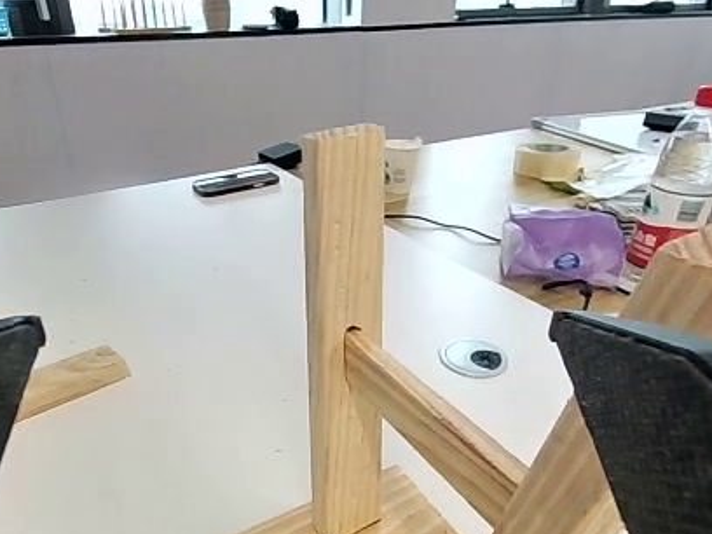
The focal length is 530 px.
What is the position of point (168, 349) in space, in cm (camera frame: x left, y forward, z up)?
(18.1, 49.0, -7.9)

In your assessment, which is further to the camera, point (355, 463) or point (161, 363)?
point (161, 363)

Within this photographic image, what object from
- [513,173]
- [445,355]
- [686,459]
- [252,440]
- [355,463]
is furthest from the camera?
[513,173]

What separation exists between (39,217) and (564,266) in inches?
31.23

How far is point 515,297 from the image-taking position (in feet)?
1.91

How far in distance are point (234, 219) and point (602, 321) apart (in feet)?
2.56

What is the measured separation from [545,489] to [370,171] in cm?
14.4

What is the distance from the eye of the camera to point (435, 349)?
19.39 inches

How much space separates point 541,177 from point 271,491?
905 mm

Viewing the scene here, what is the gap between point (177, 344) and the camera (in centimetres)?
49.9

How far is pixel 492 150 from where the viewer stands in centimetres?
132.6

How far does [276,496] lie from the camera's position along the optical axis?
33.7cm

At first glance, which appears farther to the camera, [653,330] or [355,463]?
[355,463]

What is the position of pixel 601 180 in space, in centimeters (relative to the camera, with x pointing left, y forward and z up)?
(-38.3, 91.1, 13.4)

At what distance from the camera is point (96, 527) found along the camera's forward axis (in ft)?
1.01

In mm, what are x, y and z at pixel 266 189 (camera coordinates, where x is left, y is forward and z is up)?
(168, 985, 144)

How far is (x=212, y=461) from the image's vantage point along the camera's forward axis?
1.191 ft

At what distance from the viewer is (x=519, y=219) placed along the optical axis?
0.66 m

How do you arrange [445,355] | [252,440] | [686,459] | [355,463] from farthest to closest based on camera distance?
1. [445,355]
2. [252,440]
3. [355,463]
4. [686,459]

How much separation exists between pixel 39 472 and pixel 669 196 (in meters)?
0.64

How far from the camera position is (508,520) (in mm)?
160

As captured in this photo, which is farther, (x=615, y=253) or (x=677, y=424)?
(x=615, y=253)

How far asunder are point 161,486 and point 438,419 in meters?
0.23
